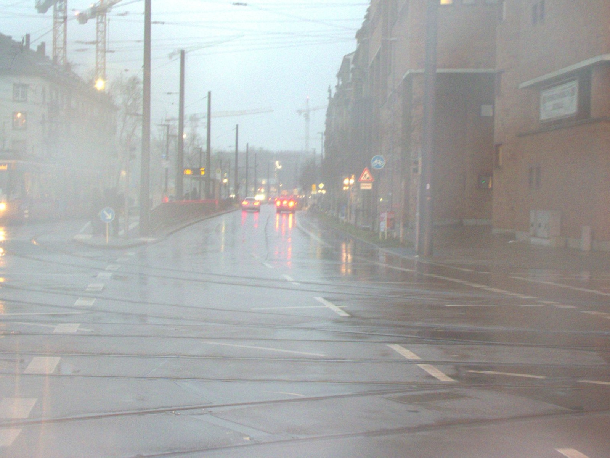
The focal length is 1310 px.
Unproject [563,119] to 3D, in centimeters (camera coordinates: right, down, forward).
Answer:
(1065, -447, 5397)

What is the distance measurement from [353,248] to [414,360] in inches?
2216

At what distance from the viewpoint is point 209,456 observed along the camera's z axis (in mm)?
8019

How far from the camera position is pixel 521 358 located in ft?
42.8

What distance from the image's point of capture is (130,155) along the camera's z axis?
44446 millimetres

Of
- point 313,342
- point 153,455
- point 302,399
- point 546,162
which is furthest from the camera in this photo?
point 546,162

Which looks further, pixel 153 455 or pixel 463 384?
pixel 463 384

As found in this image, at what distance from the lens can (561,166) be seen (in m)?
50.4

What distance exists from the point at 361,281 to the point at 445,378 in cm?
5745

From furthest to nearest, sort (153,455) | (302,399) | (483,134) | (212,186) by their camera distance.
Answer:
(483,134) → (212,186) → (302,399) → (153,455)

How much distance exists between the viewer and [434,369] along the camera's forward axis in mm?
12089

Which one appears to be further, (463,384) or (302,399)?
(463,384)

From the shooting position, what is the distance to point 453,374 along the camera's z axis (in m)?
11.7

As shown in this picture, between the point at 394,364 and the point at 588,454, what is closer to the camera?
the point at 588,454

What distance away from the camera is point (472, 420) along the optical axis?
9444 millimetres

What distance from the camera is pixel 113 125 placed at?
36785 mm

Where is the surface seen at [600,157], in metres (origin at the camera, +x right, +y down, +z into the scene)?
(10.22, -2.48, 45.32)

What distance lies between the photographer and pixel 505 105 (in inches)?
2869

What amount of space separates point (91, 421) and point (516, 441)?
2.96 metres

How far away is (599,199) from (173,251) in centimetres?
1612

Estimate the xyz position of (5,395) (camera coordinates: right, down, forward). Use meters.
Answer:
(-2.33, 1.29, 10.15)

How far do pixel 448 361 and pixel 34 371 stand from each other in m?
3.91

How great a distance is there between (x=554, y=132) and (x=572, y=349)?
38.7 m
